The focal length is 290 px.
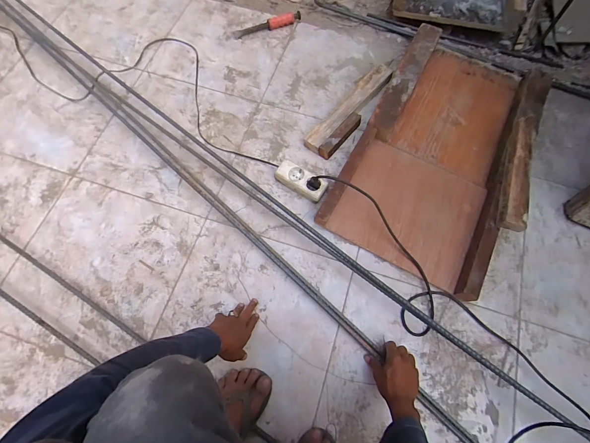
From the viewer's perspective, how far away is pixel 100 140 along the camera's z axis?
846 millimetres

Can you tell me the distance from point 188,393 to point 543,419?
734 millimetres

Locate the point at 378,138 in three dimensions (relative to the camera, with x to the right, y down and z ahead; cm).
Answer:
(23.7, -23.5, 82.2)

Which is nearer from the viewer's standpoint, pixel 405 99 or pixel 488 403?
pixel 488 403

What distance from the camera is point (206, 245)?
2.412 ft

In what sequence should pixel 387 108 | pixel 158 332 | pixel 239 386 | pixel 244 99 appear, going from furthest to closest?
pixel 244 99 → pixel 387 108 → pixel 158 332 → pixel 239 386

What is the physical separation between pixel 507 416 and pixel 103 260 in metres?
0.991

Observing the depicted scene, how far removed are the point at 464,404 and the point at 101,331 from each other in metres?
0.825

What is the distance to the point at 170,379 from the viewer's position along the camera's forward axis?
0.823 feet

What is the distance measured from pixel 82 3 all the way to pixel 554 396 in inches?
70.49

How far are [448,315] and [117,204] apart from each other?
0.884m

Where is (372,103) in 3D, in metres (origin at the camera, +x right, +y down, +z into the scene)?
(0.234, -0.356, 0.874)

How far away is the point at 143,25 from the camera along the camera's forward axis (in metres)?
1.008

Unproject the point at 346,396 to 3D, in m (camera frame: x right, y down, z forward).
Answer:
(0.111, 0.377, 0.625)

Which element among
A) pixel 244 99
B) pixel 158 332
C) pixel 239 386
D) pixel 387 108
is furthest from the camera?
pixel 244 99

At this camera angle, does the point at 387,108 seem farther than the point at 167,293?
Yes

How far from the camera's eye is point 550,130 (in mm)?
829

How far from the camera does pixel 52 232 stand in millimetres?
749

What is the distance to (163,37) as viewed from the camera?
98.5 centimetres

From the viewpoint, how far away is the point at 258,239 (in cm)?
69.9

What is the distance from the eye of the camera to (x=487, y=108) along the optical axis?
86.9cm

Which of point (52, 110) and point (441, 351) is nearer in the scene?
point (441, 351)

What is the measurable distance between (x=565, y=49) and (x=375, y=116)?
0.819m
